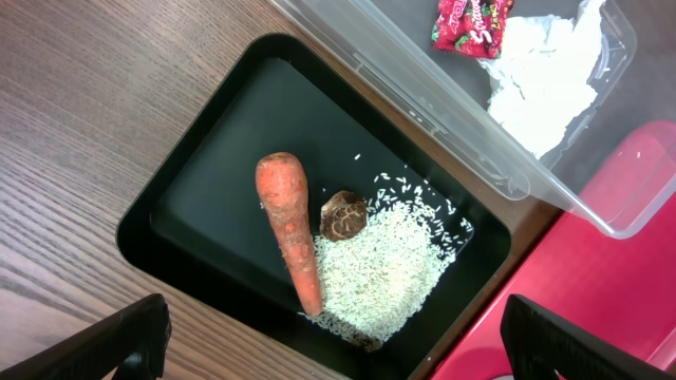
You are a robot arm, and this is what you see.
Distance of the black tray at (201, 201) from the lens? Roughly is fine.
Answer:
269 mm
what is distance of the orange carrot at (287, 228) to the camera
Roughly is fine.
Answer:
259 mm
the depth at the loose rice at (386, 259)? Roughly is fine.
Answer:
315 mm
what depth is the brown morsel at (342, 215) at
Roughly is fine.
Answer:
274 mm
How far away from the viewer does point (173, 89) sit? Roughly is fine.
Answer:
245 mm
